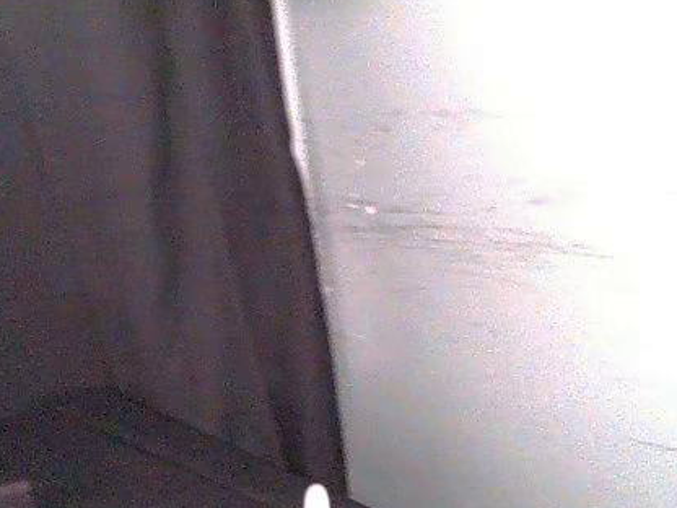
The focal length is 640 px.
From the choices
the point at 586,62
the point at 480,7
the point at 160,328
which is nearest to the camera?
the point at 586,62

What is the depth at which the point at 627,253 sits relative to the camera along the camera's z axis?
2.070ft

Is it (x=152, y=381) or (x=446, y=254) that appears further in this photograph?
(x=152, y=381)

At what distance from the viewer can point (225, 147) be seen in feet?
2.710

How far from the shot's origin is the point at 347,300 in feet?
2.903

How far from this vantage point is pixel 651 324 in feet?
2.070

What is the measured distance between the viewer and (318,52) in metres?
0.814

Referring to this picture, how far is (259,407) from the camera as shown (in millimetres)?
905

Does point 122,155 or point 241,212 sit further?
point 241,212

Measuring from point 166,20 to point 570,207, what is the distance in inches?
20.11

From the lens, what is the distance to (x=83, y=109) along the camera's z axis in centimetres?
74.8

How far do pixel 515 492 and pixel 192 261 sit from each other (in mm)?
499

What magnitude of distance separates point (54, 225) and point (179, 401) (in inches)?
11.63

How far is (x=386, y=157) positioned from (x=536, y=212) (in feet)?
0.635

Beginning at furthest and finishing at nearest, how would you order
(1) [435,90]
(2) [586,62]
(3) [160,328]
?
(3) [160,328]
(1) [435,90]
(2) [586,62]

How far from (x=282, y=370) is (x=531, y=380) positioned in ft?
1.103

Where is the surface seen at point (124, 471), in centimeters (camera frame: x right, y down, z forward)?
(-20.9, 21.3, 59.7)

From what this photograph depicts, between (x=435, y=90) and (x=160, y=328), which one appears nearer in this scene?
(x=435, y=90)

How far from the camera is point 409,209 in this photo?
0.782 m

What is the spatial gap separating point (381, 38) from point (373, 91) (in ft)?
0.196

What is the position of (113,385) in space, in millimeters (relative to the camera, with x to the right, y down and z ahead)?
(-299, 174, 816)

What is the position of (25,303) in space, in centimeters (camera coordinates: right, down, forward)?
(-38.3, 6.0, 74.7)

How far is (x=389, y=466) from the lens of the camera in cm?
90.5
